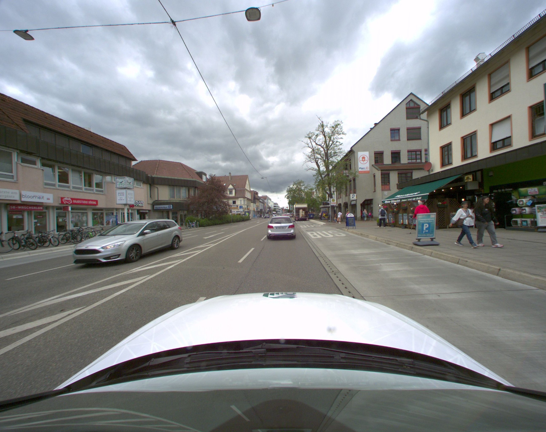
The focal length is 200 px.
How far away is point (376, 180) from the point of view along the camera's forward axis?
2770 centimetres

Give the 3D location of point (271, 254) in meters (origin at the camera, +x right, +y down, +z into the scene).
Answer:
(-0.20, 1.52, 7.82)

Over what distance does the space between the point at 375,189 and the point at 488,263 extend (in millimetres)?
25940

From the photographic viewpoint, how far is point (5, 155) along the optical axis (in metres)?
15.8

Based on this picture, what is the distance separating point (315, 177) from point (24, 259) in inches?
1065

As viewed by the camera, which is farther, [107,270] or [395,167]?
[395,167]

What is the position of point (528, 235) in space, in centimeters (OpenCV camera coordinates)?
(965, 79, 784)

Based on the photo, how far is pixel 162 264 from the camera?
6519 mm

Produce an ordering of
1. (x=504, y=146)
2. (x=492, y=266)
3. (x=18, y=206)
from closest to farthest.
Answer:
(x=492, y=266) < (x=504, y=146) < (x=18, y=206)

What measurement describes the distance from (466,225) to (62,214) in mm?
34753

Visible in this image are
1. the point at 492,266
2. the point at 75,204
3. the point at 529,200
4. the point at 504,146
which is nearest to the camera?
the point at 492,266

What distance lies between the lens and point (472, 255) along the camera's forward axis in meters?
5.48

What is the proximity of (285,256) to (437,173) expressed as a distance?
43.3 feet

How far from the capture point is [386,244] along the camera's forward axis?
892 centimetres

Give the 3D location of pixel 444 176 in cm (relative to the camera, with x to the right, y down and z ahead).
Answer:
(1098, -250, 1337)

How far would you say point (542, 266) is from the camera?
14.1 feet

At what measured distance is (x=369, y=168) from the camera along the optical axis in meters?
28.7

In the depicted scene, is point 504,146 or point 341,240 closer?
point 341,240

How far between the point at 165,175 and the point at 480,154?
3854cm

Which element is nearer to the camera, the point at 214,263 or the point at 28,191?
the point at 214,263

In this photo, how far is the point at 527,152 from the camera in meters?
8.69

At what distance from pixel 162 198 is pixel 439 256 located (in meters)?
36.8

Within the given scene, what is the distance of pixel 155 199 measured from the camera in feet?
109
